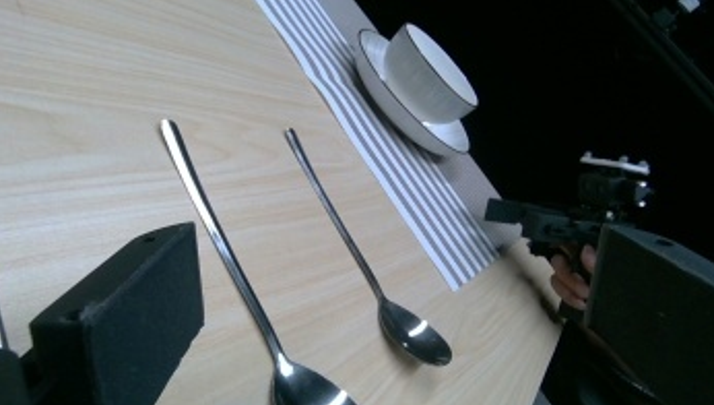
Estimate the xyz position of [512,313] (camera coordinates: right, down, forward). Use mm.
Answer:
(141, 100, 405)

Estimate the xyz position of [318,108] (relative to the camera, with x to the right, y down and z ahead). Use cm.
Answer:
(-3.2, -7.8, 37.5)

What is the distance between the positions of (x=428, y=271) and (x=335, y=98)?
182 mm

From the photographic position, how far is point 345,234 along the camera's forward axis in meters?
0.288

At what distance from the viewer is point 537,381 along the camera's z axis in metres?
0.354

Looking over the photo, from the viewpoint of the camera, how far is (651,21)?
106.6 cm

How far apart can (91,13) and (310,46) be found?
23.2 cm

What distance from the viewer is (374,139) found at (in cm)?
42.0

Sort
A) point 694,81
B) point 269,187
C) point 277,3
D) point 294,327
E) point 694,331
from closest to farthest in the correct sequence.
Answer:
1. point 694,331
2. point 294,327
3. point 269,187
4. point 277,3
5. point 694,81

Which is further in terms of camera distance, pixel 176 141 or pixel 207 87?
pixel 207 87

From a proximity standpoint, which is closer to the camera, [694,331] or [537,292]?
[694,331]

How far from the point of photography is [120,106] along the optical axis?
0.218 metres

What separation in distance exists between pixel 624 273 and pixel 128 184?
0.187m

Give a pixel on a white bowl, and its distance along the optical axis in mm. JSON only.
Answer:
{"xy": [428, 67], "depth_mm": 437}

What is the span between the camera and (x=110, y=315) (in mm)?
60

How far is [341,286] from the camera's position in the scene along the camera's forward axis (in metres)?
0.255

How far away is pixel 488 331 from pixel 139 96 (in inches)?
11.41

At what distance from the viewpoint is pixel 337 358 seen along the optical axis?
21.8 centimetres
